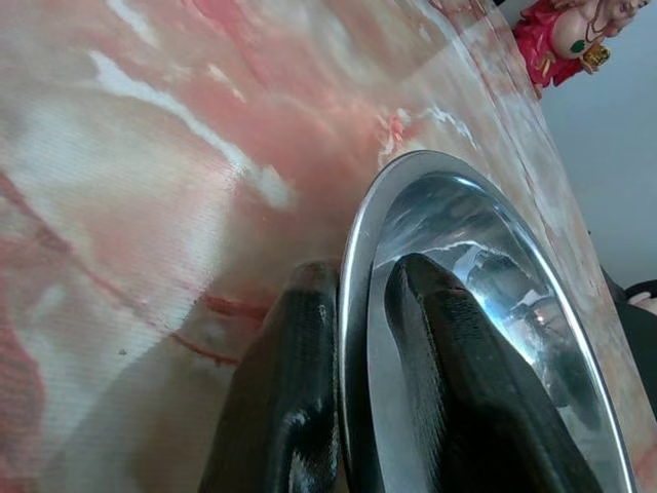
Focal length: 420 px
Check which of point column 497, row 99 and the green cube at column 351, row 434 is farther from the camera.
Not in the image.
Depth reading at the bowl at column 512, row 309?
19.3 cm.
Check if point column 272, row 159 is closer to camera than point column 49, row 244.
No.
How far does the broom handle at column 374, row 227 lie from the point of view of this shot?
Broom handle not visible.
